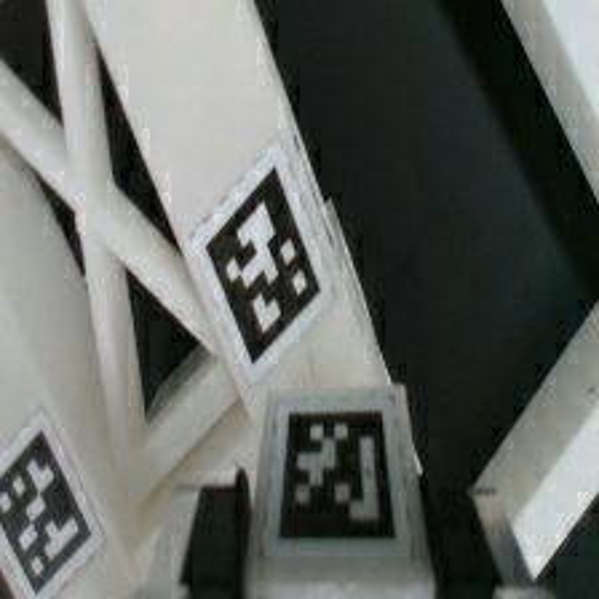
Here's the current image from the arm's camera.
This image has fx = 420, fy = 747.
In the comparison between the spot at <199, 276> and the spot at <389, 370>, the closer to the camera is the spot at <199, 276>.
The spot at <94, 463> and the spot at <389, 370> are 5 inches apart.
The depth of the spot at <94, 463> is 4 inches.
